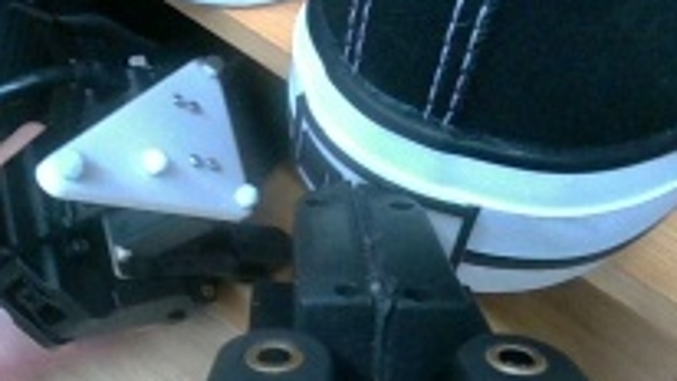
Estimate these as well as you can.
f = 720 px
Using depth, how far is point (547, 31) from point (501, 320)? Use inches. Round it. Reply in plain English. Best guess: 9 inches.
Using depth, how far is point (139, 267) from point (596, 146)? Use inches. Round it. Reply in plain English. Best guess: 6 inches.
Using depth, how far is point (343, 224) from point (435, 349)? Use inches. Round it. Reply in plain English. Best guess: 1 inch.
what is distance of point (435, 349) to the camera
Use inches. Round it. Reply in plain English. About 3 inches from the camera.
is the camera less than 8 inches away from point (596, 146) yep
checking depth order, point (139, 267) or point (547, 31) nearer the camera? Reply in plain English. Point (547, 31), it seems.
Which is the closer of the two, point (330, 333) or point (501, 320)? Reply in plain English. That would be point (330, 333).
